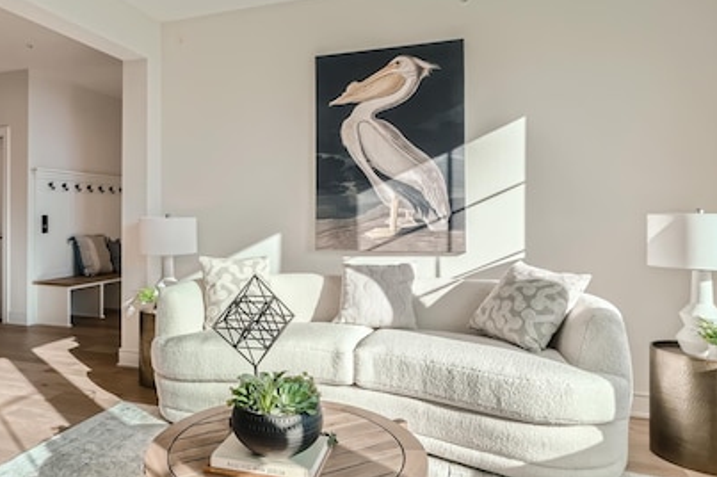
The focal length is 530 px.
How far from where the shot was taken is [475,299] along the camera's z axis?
130 inches

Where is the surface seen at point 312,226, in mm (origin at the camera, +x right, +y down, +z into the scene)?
(-351, -89, 3850)

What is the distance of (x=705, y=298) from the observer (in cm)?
286

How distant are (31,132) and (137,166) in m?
2.21

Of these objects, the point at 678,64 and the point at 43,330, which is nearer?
the point at 678,64

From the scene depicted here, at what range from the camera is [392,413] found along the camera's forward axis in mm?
2748

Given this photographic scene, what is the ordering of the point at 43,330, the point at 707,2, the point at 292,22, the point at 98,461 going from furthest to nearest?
1. the point at 43,330
2. the point at 292,22
3. the point at 707,2
4. the point at 98,461

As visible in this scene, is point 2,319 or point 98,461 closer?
point 98,461

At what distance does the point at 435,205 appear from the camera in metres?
3.61

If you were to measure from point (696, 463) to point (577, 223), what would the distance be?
1348mm

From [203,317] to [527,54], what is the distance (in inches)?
104

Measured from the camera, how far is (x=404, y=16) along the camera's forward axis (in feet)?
12.1

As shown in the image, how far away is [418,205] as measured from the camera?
3.64 meters

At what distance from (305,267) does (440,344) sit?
139 centimetres

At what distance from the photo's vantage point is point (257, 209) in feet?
13.0

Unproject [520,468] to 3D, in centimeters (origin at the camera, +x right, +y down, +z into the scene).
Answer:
(67, 99, 250)

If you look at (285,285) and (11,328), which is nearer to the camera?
(285,285)

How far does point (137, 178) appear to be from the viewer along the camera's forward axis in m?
4.02

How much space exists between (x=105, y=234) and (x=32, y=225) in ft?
4.06

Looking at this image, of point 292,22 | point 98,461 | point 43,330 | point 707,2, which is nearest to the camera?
point 98,461

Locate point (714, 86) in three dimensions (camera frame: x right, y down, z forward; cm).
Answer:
(198, -88, 330)

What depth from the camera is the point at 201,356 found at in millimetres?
2860

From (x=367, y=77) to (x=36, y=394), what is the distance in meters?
3.08
